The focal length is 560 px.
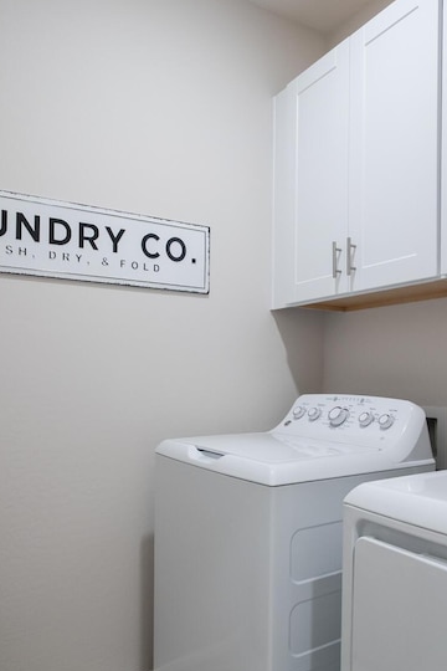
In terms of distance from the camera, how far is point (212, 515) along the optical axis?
4.83 feet

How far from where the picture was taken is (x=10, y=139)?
184cm

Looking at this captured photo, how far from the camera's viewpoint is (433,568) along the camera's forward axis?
85 centimetres

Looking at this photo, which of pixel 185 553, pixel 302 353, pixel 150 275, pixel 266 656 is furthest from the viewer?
pixel 302 353

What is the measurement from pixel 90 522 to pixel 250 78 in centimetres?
178

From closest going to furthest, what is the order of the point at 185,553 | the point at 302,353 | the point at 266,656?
the point at 266,656
the point at 185,553
the point at 302,353

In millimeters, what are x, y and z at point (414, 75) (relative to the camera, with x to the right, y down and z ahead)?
(541, -723, 1666)

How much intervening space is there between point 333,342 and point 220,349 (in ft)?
1.75

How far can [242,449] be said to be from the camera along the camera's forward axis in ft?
5.10

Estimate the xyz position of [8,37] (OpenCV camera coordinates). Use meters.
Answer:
(-0.65, -0.89, 1.87)

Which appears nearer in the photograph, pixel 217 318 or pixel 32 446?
pixel 32 446

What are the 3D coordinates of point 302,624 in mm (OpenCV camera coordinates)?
(193, 708, 1286)

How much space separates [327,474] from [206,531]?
39 cm

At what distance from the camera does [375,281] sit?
69.0 inches

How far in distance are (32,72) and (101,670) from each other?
1979 mm

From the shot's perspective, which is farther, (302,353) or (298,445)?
(302,353)

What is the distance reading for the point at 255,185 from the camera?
2.30 meters

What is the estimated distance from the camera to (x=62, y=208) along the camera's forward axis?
1895 millimetres

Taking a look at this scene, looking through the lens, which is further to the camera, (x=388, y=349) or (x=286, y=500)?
(x=388, y=349)

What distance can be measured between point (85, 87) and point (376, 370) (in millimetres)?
1412

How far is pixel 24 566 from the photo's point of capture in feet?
5.74

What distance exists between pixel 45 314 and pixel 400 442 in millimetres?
1173

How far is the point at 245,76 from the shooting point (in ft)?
7.60
